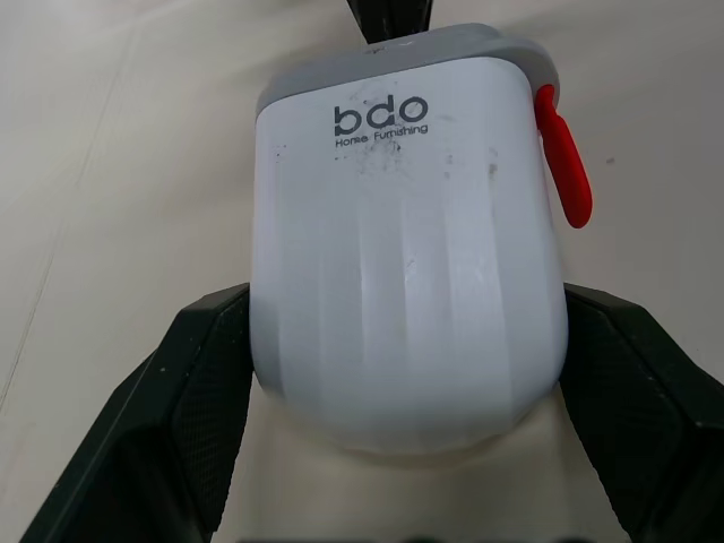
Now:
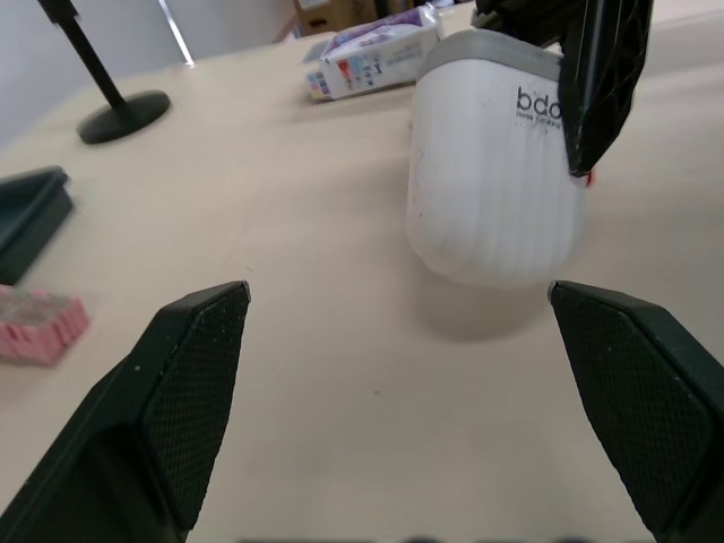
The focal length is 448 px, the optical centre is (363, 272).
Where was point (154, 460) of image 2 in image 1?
on the gripper
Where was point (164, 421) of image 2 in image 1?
on the gripper
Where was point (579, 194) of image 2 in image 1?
moved
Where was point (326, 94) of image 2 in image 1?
out of view
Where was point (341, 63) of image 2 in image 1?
out of view
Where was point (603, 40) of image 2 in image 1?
out of view
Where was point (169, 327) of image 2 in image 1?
on the gripper
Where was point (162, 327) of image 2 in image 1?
on the gripper
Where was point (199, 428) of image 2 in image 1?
on the gripper
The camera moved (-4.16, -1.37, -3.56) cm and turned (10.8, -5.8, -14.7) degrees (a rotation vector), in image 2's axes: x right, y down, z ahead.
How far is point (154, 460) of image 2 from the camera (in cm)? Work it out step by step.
Match in image 1: it moves with the camera, so can't triangulate
Depth ≈ 6.0 cm
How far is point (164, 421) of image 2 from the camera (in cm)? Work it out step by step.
Match in image 1: it moves with the camera, so can't triangulate
Depth ≈ 6.2 cm
